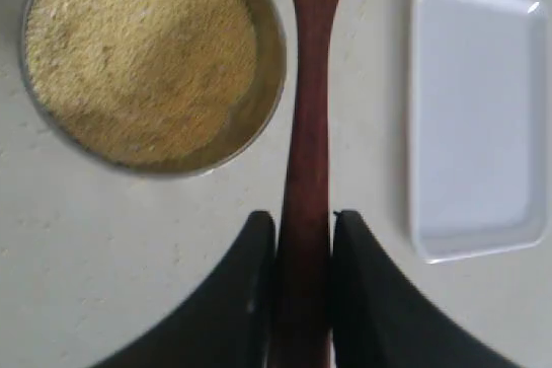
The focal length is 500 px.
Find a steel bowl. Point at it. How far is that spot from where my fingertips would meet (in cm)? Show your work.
Where the fingertips would meet: at (304, 248), depth ~ 12.0 cm
Steel bowl: at (251, 115), depth ~ 29.9 cm
Ahead = object depth - fingertip depth = 29.9 - 12.0 = 17.9 cm
Right of the fingertips ~ -3.3 cm
Down from the fingertips ~ -3.2 cm
Straight-line distance = sqrt(ahead**2 + right**2 + down**2) = sqrt(17.9**2 + (-3.3)**2 + (-3.2)**2) = 18.5 cm
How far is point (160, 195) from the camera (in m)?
0.322
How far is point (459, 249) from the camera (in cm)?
45.7
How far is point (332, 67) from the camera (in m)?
0.394
